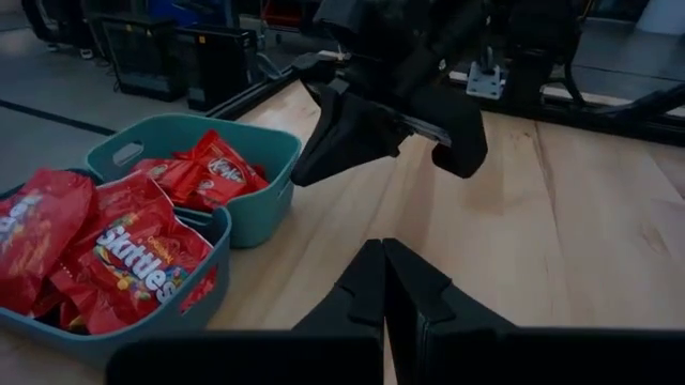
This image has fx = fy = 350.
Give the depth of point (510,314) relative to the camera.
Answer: Depth: 23.9 cm.
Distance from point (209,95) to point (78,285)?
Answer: Roughly 240.5 cm in a straight line.
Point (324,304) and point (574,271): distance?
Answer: I get 28.5 cm.
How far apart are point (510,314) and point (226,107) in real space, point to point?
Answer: That's roughly 39.5 cm.
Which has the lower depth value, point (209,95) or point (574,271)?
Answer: The nearer one is point (574,271).
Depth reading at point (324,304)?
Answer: Roughly 6.6 cm from the viewpoint.
